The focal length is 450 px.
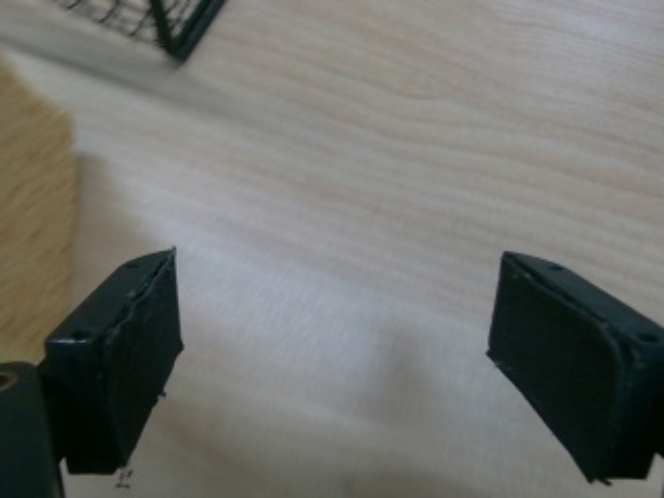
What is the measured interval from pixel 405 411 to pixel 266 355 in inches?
1.66

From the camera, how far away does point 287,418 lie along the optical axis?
0.407 ft

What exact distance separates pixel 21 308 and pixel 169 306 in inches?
1.34

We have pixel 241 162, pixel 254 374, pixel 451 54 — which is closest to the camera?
pixel 254 374

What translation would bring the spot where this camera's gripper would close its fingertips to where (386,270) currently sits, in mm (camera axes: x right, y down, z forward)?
(17, 0, 29)

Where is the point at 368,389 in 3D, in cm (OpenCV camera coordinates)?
(1.0, 4.0, 12.9)

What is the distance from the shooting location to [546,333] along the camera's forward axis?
0.270 ft

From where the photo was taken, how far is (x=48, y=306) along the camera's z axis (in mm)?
101

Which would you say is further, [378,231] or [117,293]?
[378,231]

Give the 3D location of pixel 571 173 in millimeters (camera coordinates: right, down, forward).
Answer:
(82, -26, 162)

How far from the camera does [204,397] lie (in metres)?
0.123

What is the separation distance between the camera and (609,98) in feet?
0.575

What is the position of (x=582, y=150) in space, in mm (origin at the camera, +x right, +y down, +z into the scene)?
(88, -35, 166)

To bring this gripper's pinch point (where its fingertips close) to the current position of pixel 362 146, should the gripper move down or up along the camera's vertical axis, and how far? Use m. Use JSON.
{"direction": "up", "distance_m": 0.042}

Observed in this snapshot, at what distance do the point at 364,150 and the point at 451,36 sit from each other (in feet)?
0.208

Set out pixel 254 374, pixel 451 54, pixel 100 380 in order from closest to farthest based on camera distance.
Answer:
pixel 100 380 → pixel 254 374 → pixel 451 54

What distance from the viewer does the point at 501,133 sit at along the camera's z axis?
6.46 inches

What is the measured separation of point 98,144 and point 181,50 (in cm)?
4.5

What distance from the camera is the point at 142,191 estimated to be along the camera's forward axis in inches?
5.56

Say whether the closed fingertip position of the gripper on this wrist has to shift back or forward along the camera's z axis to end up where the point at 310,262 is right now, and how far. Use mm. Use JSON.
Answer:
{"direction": "forward", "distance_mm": 27}

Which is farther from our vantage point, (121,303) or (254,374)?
(254,374)

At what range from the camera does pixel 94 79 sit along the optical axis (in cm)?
15.3

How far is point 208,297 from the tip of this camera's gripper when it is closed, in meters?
0.043

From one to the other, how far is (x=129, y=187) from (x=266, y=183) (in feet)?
0.146

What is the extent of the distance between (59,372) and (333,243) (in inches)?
3.66

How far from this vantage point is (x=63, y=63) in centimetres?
15.4

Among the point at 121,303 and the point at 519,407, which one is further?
the point at 519,407
